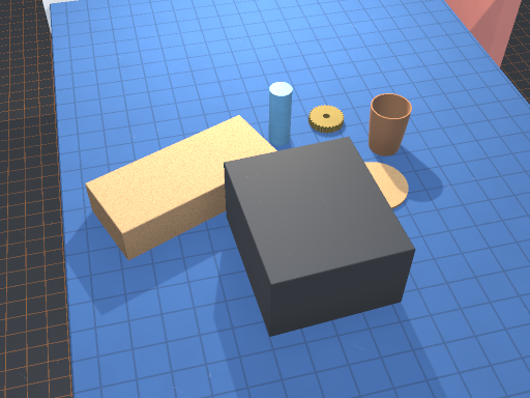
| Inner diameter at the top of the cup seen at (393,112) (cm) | 5.0 |
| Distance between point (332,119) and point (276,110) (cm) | 10.3 |
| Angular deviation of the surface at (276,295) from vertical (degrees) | 0 |
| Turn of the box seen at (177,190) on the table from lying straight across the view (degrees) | 36 |
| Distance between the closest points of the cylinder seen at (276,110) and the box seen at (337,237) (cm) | 10.6 |
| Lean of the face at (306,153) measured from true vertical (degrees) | 90 |
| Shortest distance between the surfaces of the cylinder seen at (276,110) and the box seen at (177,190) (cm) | 3.5 |
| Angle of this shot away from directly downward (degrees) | 43 |
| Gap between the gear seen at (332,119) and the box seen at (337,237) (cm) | 11.3 |
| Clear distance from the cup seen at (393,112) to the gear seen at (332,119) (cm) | 4.4 |
